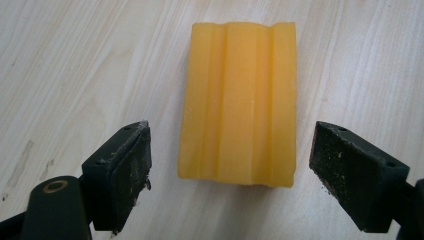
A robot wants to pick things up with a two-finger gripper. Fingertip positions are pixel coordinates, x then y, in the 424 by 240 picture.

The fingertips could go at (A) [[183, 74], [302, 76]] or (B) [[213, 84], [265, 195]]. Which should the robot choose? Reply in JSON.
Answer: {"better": "A", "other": "finger_hits_object"}

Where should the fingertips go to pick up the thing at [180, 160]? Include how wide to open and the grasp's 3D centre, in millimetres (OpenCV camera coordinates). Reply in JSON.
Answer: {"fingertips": [[178, 104], [303, 109]], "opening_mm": 90, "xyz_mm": [19, -10, 158]}

